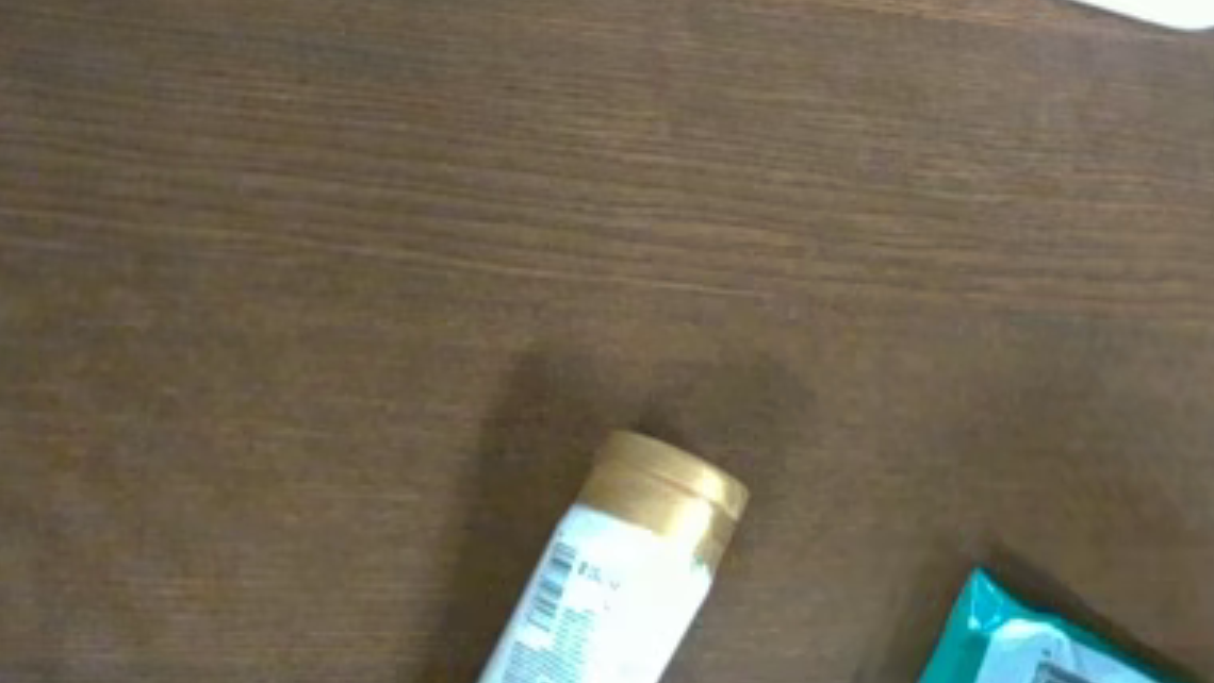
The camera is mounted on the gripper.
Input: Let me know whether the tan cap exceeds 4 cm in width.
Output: No.
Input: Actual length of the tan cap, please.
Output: 4.5 cm.
